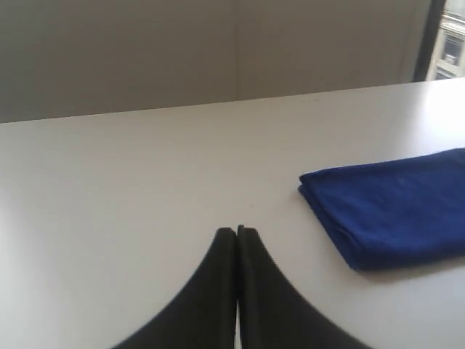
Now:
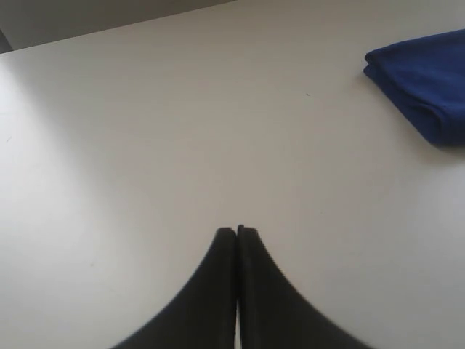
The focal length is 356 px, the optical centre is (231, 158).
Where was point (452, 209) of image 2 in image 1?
[363, 331]
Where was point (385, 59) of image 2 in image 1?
[315, 183]
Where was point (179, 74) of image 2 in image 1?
[136, 173]
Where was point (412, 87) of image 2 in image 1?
[335, 212]
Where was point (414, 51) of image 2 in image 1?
[338, 178]
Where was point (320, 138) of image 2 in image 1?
hidden
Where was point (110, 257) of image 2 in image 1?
out of view
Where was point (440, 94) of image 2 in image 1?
[357, 221]
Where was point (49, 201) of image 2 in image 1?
out of view
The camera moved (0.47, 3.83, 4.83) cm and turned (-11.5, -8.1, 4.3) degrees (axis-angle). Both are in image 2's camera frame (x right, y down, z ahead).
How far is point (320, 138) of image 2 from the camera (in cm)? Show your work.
In image 1: hidden, so can't triangulate
Depth ≈ 35.2 cm
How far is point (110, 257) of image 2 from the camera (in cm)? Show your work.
In image 1: out of view, so can't triangulate
Depth ≈ 28.2 cm
